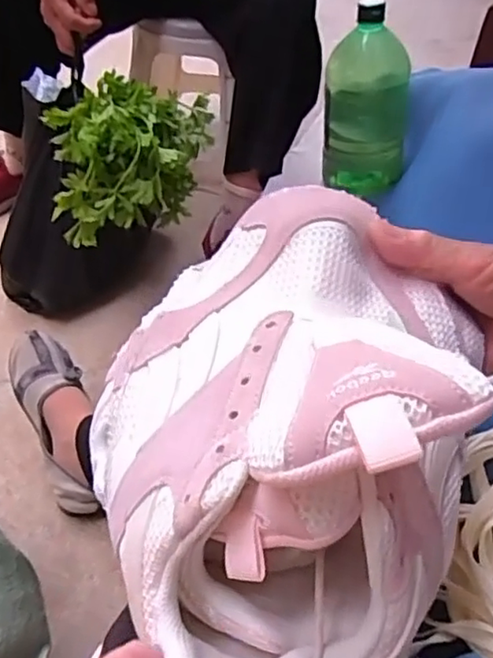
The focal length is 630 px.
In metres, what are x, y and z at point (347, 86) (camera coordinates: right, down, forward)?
(0.193, -0.468, 1.233)

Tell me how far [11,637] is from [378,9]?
1.125 m

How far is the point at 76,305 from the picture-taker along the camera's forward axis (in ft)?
3.406

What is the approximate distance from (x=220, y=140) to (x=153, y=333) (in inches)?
42.59

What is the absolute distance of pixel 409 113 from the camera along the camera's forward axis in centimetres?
123.2

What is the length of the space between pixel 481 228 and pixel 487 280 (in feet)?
3.365

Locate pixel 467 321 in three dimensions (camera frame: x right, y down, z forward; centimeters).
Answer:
(11.5, -0.4, 33.6)

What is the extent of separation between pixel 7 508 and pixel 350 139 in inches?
36.54

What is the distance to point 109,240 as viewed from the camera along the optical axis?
43.33 inches

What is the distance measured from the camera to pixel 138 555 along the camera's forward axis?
247 mm

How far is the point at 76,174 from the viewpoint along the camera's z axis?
2.672ft

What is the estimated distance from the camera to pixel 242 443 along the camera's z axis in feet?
0.766

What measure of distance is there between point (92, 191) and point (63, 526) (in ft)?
1.401

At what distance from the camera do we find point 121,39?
118.9 centimetres

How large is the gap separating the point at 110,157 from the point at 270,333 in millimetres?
609

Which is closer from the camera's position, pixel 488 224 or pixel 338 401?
pixel 338 401

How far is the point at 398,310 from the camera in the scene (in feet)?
1.038

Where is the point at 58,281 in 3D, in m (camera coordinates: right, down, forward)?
(-0.310, -0.078, 1.021)

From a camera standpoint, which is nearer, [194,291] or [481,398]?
[481,398]

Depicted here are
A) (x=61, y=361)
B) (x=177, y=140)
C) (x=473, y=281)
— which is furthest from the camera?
(x=177, y=140)

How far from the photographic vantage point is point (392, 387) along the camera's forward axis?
0.190m

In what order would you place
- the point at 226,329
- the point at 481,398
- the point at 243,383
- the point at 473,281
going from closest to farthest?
the point at 481,398
the point at 243,383
the point at 226,329
the point at 473,281

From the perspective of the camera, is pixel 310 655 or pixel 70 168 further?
pixel 70 168
